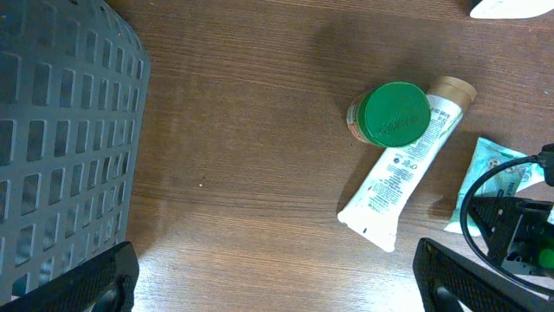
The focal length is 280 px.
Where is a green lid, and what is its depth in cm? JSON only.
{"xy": [395, 112], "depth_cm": 27.7}
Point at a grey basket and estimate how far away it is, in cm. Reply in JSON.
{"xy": [75, 61], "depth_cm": 20.9}
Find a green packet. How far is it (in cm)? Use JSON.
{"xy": [524, 174], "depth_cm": 33.0}
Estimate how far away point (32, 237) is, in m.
0.200
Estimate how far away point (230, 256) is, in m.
0.383
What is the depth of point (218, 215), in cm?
37.7
